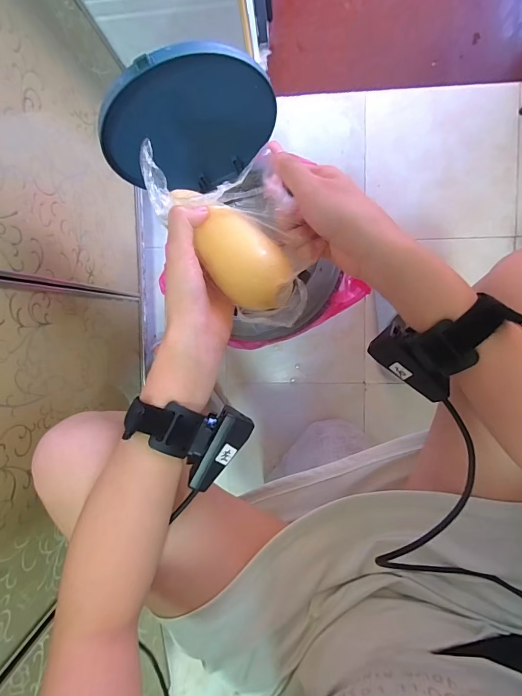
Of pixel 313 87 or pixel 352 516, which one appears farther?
pixel 313 87

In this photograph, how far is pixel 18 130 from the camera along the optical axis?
385 millimetres

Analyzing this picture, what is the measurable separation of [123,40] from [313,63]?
15.16 inches

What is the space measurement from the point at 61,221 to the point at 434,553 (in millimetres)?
562

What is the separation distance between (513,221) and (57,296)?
2.712ft

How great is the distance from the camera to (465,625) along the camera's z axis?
0.34 m

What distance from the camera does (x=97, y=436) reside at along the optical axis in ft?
0.98

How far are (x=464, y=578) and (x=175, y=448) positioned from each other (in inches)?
12.23

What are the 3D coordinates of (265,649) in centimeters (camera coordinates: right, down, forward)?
(0.4, 29.2, 35.1)

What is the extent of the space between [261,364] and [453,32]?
77.2 cm

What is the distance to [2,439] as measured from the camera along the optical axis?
1.180ft

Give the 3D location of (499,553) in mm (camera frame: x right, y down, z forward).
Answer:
(217, 186, 328)

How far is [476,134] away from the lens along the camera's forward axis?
0.73m

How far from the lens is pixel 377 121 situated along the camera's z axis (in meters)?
0.74

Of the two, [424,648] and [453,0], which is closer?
[424,648]

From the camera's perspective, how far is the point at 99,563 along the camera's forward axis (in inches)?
9.71

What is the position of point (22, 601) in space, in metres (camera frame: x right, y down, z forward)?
(-0.254, 0.269, 0.385)

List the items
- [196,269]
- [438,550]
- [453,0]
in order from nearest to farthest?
1. [196,269]
2. [438,550]
3. [453,0]

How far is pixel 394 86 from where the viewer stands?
741mm

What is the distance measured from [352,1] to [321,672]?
1.08m

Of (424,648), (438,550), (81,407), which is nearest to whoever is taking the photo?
(424,648)

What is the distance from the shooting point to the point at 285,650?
14.09 inches

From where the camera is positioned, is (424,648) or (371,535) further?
(371,535)
